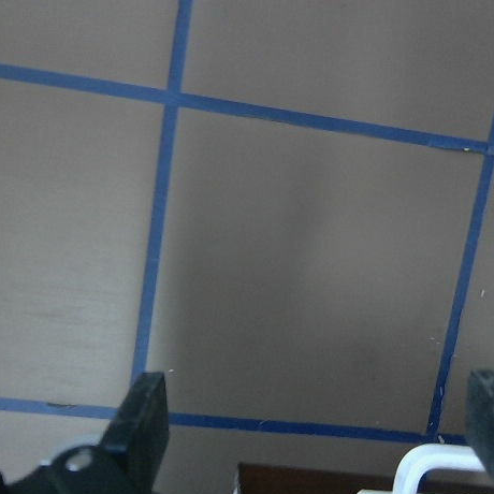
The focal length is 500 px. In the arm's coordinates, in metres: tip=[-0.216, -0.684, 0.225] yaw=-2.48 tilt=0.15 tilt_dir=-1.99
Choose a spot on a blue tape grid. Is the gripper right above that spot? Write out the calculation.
Blue tape grid: at (170, 97)
Where the gripper would land: (264, 267)
Offset right in the image: about -0.064 m
Offset up in the image: about 0.126 m
Image right, in the arm's axes = (cos(yaw), sin(yaw)) = (cos(-2.48), sin(-2.48)) = (-0.789, -0.614)
Image up, in the arm's axes = (-sin(yaw), cos(yaw)) = (0.614, -0.789)
Move = offset right * image right + offset up * image up = -0.064 * (-0.789, -0.614) + 0.126 * (0.614, -0.789) = (0.128, -0.060) m
Goal = tip + move = (-0.216, -0.684) + (0.128, -0.060) = (-0.088, -0.744) m
Length of the move = sqrt(0.128^2 + (-0.060)^2) = 0.141 m
Lined up (within 0.02 m)? 0.141 >= 0.02, so no
